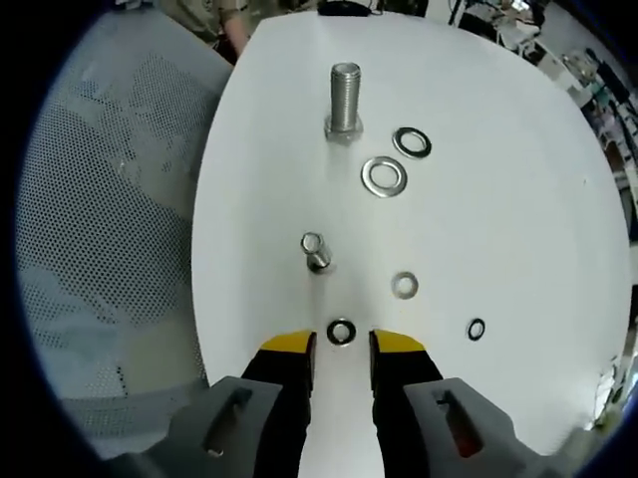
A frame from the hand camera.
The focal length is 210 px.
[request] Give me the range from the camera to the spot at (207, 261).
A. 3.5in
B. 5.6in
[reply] B
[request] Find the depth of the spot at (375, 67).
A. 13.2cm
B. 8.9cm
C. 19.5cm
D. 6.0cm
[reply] C
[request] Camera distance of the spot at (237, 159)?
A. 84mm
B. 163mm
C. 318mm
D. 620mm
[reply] B
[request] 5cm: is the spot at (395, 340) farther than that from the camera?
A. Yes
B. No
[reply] A
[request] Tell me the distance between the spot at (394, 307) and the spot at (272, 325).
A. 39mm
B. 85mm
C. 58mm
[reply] B
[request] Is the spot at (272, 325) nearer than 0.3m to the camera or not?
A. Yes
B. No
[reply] A
